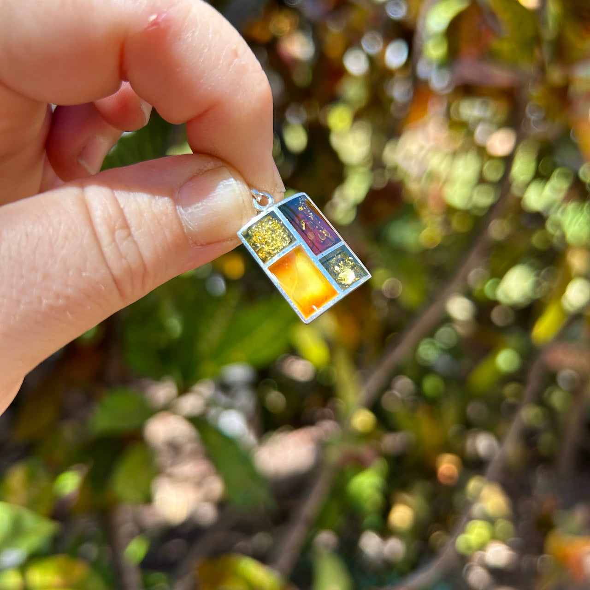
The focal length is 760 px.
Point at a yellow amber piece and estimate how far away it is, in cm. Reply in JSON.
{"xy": [303, 281], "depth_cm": 14.7}
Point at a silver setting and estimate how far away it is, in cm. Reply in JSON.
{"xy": [306, 249], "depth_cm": 14.7}
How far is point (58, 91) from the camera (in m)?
0.133
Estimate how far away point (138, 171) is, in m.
0.137
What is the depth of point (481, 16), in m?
0.192
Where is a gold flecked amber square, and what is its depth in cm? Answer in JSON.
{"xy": [268, 236], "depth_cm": 14.5}
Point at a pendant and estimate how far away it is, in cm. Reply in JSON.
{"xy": [301, 254], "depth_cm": 14.7}
